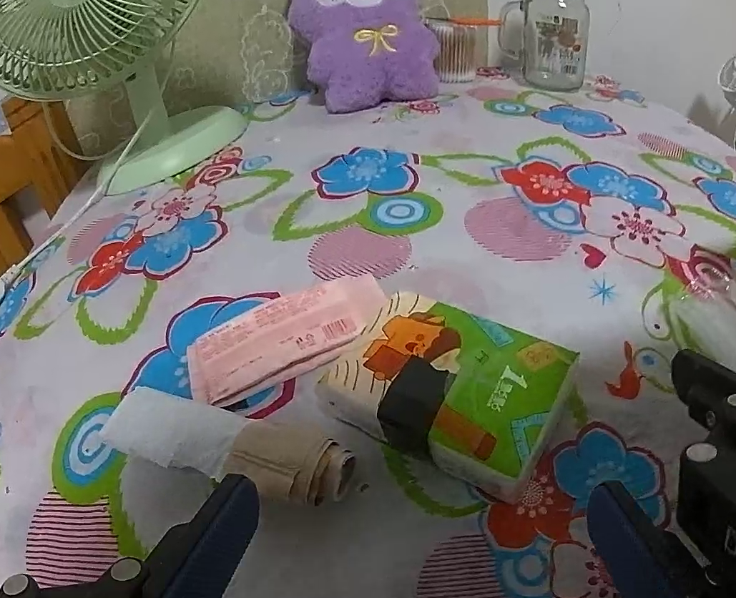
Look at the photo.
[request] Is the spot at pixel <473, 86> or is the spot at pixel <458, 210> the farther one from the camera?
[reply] spot at pixel <473, 86>
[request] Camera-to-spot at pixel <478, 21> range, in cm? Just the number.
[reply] 40.8
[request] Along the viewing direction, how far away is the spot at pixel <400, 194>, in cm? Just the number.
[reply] 27.3
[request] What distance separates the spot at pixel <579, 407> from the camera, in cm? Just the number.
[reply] 14.4
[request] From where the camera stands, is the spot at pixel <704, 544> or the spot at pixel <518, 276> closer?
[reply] spot at pixel <704, 544>
